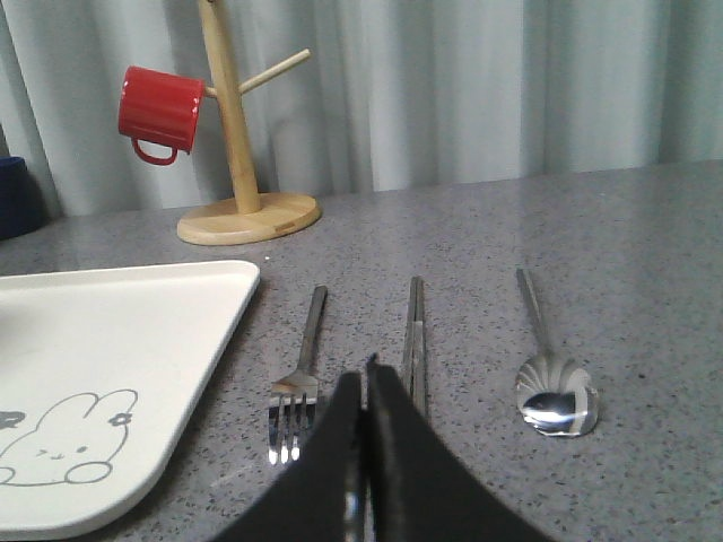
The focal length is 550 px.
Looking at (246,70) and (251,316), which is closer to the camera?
(251,316)

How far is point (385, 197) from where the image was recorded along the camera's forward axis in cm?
63.6

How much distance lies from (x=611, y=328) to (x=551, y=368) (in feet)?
0.250

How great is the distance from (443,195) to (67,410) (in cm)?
43.4

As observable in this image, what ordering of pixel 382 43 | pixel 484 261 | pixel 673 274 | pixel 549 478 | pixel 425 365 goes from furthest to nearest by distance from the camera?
pixel 382 43, pixel 484 261, pixel 673 274, pixel 425 365, pixel 549 478

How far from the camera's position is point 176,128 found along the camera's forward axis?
510mm

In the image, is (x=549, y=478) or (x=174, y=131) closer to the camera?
(x=549, y=478)

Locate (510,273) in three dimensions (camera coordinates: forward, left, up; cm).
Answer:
(41.2, -11.2, -1.2)

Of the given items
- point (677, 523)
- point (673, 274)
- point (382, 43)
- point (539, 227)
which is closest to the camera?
point (677, 523)

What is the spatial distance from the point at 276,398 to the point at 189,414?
4.3 cm

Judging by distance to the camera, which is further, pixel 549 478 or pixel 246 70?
pixel 246 70

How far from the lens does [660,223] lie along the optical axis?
0.478 metres

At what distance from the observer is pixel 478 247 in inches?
18.29

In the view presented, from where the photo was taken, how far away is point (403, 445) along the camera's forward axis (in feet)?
0.271

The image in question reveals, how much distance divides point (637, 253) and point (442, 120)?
29.2cm

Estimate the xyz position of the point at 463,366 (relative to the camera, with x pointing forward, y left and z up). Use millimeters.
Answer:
(306, -58, -60)

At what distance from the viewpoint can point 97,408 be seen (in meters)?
0.298

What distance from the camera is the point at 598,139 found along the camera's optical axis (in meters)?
0.646

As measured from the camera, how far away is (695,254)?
41.3cm

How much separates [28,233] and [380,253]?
42.1 cm

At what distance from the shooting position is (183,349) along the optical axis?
34.9 cm

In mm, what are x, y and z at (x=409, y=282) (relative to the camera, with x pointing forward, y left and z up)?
(413, -38, -19)

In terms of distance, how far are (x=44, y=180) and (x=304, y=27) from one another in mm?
367
